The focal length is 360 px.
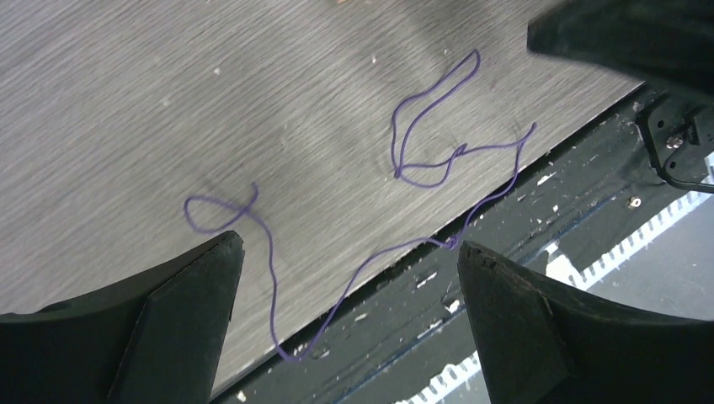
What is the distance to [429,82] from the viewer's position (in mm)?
243

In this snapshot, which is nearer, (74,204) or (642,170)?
(74,204)

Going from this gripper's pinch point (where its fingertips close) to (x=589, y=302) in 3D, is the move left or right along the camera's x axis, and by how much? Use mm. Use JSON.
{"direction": "right", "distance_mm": 56}

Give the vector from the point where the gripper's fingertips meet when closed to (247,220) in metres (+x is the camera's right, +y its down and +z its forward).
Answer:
(-0.068, -0.007, 0.089)

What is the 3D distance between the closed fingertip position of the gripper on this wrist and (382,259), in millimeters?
124

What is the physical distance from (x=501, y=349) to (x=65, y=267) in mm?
247

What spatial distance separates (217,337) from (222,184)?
125 mm

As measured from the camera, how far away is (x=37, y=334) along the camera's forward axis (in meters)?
0.053

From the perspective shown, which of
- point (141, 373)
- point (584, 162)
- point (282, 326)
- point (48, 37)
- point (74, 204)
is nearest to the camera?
point (141, 373)

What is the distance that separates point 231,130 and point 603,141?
0.925 ft

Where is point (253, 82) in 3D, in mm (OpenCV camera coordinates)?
(-62, -72, 217)

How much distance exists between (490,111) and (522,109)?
26 mm

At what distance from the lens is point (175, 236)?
9.05 inches

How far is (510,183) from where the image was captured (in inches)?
10.86

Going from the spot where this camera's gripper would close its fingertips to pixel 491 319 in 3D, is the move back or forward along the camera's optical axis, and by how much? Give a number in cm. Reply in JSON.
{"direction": "back", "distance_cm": 3.7}

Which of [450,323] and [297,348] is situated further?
[450,323]

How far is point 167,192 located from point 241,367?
0.451 feet

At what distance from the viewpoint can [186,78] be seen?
208 mm

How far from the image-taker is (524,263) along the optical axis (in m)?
0.296

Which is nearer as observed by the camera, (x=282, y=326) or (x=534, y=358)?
(x=534, y=358)

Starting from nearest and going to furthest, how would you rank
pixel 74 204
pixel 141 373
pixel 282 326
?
1. pixel 141 373
2. pixel 74 204
3. pixel 282 326

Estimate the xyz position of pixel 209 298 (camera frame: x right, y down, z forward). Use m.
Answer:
(-0.047, 0.030, 0.115)

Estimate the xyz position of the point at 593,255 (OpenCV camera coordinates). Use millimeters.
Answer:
(205, 46, 314)

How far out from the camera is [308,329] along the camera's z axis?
271 millimetres

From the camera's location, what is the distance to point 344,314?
0.274 meters

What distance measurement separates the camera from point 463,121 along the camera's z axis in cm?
25.6
